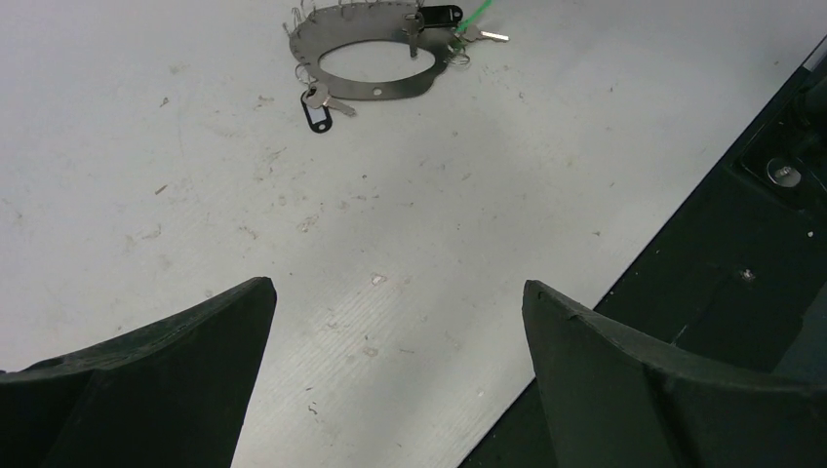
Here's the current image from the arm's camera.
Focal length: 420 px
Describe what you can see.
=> Two dark gripper fingers are open over a scuffed, pale surface, with a grey ring holding keys and black tags at the top and a dark structure along the right side.
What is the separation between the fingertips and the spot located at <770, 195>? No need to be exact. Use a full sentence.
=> The spot located at <770, 195> lies roughly 404 mm from the fingertips.
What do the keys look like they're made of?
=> They look like they're made of silvery metal.
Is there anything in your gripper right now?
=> No, the gripper's two fingers are open with nothing between them.
